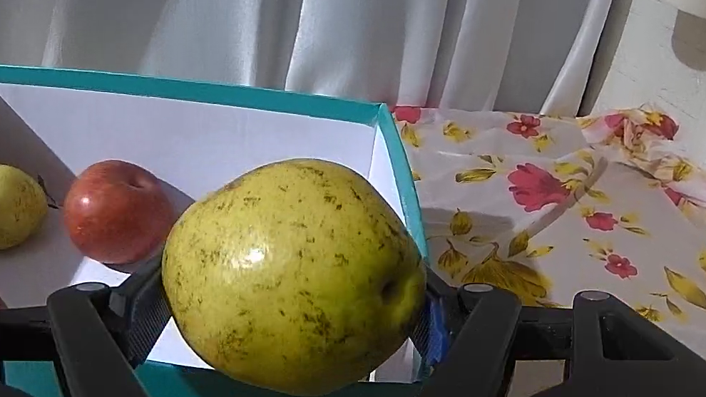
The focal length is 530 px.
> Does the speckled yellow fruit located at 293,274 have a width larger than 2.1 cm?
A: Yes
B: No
A
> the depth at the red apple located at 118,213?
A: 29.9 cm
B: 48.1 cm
A
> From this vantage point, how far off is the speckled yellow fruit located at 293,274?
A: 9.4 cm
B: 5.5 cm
A
